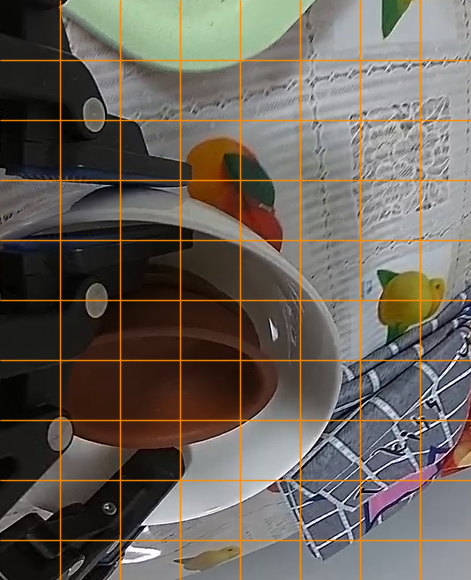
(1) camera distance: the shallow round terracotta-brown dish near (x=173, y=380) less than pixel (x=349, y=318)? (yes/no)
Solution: yes
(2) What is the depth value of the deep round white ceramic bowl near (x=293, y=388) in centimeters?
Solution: around 14.5 centimetres
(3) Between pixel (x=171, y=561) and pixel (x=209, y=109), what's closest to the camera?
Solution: pixel (x=209, y=109)
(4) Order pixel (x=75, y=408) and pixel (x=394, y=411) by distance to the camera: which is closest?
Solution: pixel (x=75, y=408)
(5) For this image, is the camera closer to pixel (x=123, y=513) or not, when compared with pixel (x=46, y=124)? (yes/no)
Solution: no
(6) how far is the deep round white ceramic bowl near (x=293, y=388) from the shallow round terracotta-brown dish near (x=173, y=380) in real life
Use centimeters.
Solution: around 4.0 centimetres
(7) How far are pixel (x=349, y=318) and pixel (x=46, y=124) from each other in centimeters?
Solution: around 26.9 centimetres
